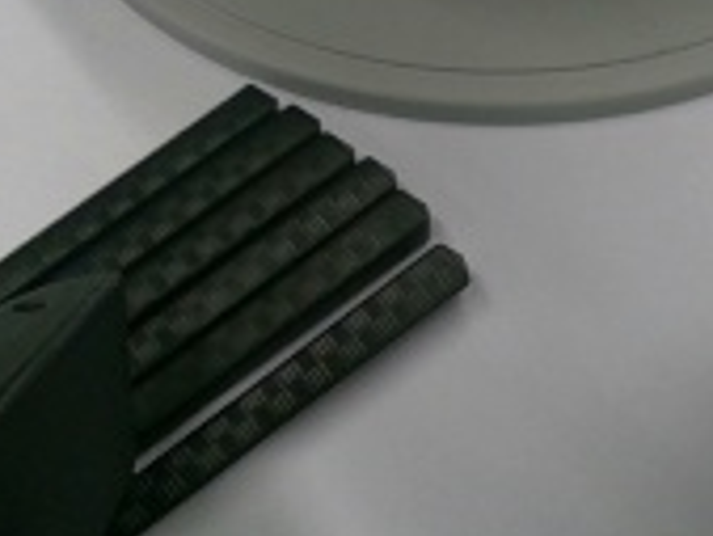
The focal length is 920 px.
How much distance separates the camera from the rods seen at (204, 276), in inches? 4 inches.
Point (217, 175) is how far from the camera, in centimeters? 12 centimeters, roughly.
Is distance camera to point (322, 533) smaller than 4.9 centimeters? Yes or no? No.
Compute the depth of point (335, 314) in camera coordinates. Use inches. It's 4 inches away.
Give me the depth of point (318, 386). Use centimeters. It's about 11 centimeters away.
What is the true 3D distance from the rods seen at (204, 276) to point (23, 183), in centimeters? The distance is about 3 centimeters.
